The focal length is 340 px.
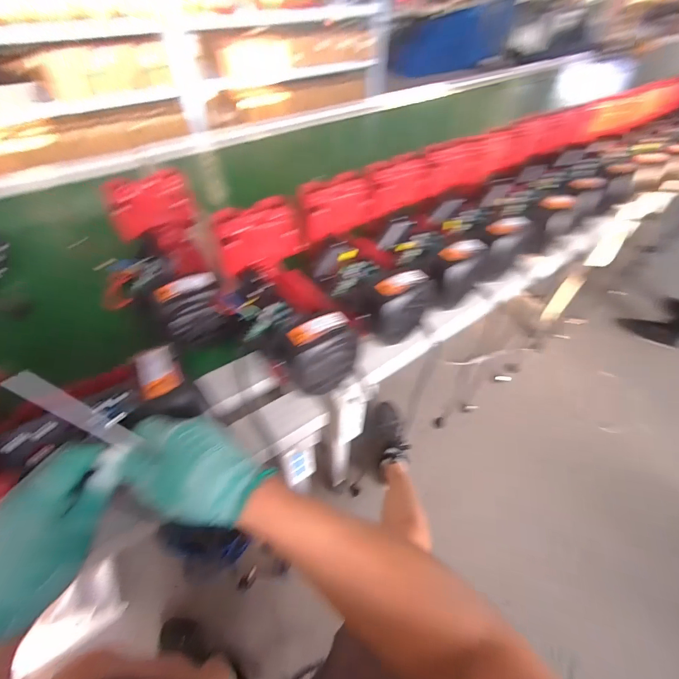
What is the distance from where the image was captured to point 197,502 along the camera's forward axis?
0.295m

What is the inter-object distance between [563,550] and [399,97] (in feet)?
7.098

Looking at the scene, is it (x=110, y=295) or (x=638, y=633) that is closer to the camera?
(x=110, y=295)

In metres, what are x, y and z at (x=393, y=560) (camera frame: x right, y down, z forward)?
(0.048, 0.193, 0.294)

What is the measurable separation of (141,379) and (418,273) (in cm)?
40.2

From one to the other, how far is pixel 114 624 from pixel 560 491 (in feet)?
4.526

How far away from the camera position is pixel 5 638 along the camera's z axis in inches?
9.93

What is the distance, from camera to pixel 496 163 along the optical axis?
0.725 meters

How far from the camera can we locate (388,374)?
57.4cm

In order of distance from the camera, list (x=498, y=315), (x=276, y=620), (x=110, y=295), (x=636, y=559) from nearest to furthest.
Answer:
(x=110, y=295) < (x=276, y=620) < (x=636, y=559) < (x=498, y=315)

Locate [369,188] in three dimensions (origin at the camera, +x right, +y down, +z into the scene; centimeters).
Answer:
(5.2, -25.8, 57.4)

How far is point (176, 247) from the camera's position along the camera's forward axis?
23.43 inches

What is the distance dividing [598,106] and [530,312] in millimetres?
759

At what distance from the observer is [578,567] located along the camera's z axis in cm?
106.0

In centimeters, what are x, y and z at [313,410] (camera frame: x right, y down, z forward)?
(-4.0, 10.8, 51.2)

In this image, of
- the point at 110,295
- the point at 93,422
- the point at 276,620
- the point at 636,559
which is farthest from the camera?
the point at 636,559

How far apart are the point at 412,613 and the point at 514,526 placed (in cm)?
111.1

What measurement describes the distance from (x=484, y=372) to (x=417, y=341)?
71.1 cm

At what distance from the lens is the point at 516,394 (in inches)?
47.59

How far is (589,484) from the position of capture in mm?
1119

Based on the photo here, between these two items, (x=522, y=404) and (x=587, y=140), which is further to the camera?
(x=522, y=404)

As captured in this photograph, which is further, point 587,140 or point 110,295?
point 587,140

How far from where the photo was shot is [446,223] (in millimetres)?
662
